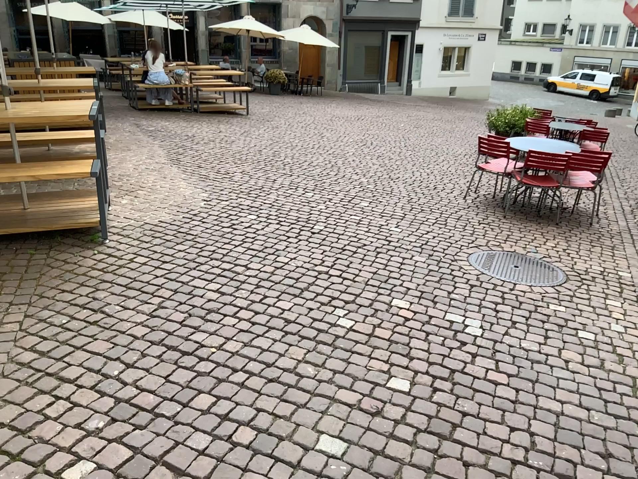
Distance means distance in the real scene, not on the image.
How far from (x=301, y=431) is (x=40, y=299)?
181 cm

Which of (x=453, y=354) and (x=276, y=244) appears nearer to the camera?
(x=453, y=354)

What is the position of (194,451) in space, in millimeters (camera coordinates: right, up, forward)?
(-456, -808, 2027)

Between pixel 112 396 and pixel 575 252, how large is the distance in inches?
158

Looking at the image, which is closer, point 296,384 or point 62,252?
point 296,384

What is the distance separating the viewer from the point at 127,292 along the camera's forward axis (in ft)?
10.9

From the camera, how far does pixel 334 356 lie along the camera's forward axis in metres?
2.78

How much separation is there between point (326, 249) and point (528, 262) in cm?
169

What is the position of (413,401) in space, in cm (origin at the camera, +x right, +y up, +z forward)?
(46, -75, 245)

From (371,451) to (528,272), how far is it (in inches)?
104

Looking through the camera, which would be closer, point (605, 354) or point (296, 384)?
point (296, 384)

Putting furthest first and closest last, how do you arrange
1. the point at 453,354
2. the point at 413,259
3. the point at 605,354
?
the point at 413,259 > the point at 605,354 > the point at 453,354

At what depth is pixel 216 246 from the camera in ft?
13.7

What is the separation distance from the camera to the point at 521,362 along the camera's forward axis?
2.91m

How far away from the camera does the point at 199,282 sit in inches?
140

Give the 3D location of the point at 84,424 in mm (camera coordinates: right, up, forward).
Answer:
(-929, -747, 2154)

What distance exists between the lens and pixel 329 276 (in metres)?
3.78

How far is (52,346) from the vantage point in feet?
8.61

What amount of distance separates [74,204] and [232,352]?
1764mm

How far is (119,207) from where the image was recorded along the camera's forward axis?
16.4 feet

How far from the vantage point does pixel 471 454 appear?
214 cm

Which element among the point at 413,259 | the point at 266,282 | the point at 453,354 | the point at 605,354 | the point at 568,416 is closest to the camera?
the point at 568,416

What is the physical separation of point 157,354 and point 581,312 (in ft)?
9.28
